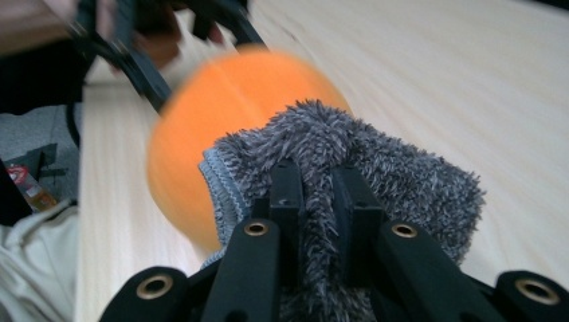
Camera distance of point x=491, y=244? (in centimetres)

17.7 cm

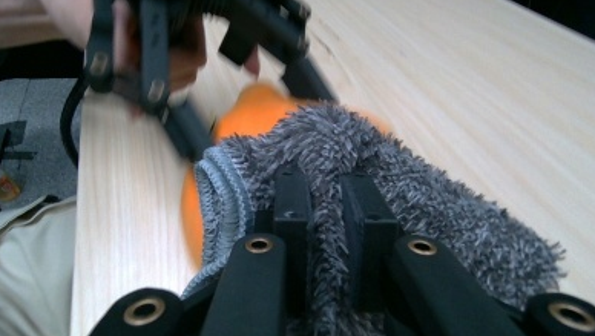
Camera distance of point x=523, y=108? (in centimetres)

33.1 cm

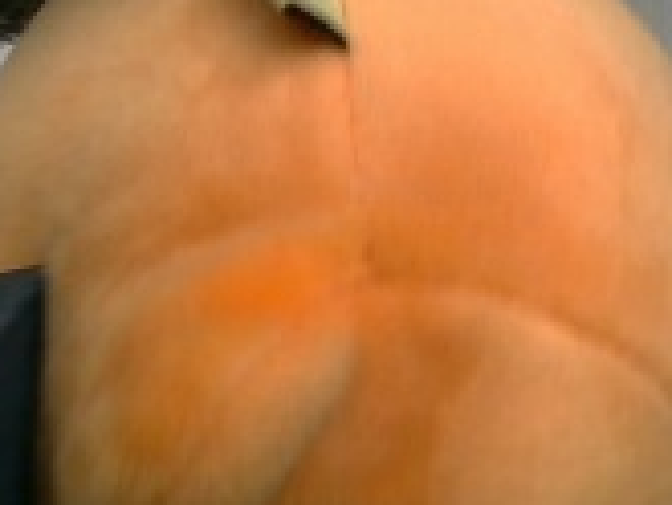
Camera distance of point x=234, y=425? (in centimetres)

6.9 cm

